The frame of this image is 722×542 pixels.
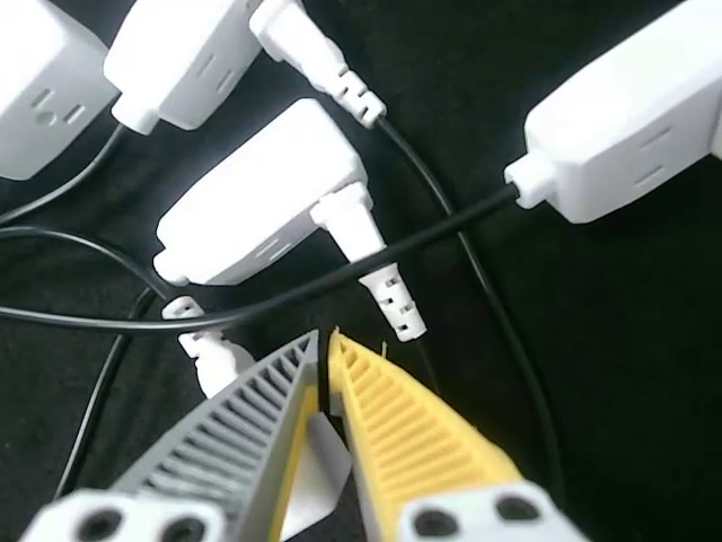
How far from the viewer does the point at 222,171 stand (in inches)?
4.64

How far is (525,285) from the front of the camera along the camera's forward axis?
13.0cm

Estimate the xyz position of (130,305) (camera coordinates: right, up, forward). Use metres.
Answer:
(-0.063, -0.012, 0.149)

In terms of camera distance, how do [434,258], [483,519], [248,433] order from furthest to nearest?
1. [434,258]
2. [248,433]
3. [483,519]

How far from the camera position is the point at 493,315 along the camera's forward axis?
130 mm

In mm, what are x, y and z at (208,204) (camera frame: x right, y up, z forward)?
(-32, 14, 117)

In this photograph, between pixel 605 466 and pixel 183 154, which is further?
pixel 183 154

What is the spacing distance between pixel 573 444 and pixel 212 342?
89 mm

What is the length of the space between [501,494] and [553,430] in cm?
5.5

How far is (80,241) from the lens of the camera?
148mm

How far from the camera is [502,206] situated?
0.111 meters

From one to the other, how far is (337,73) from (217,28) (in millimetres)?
30

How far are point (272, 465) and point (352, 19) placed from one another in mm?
118

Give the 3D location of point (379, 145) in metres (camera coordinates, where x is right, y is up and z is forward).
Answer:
(0.008, 0.032, 0.139)

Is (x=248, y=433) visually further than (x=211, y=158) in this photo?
No

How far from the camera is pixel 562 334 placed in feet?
0.417

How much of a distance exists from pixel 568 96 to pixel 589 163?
0.045 ft

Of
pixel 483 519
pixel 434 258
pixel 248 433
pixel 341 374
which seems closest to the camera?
pixel 483 519

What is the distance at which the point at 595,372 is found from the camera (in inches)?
4.93

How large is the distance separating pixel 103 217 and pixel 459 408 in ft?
0.377

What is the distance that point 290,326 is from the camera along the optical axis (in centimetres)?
13.9

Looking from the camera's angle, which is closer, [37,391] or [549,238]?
[549,238]

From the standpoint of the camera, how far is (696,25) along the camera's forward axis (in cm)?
9.6
